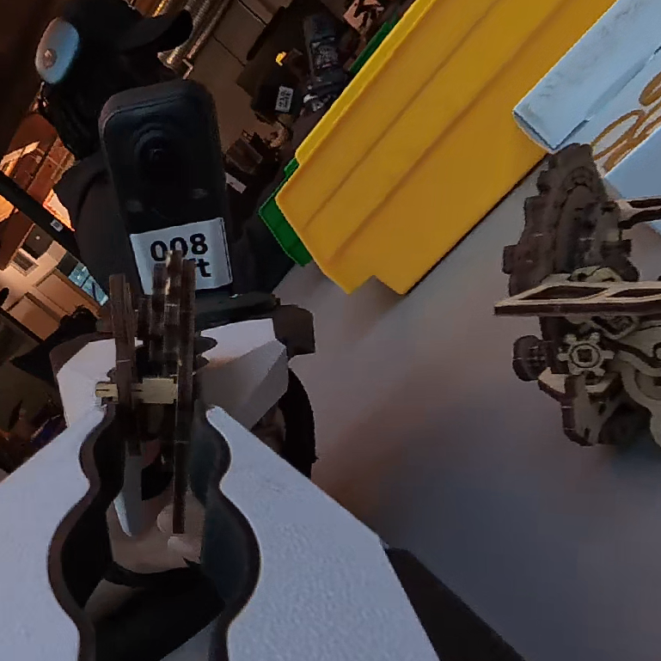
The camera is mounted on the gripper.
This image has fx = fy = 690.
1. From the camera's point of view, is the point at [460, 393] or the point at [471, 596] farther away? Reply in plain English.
The point at [460, 393].
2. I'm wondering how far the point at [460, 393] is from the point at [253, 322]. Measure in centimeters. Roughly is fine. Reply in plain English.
Around 11 cm.
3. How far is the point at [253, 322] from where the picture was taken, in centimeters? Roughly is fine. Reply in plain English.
25 cm from the camera.
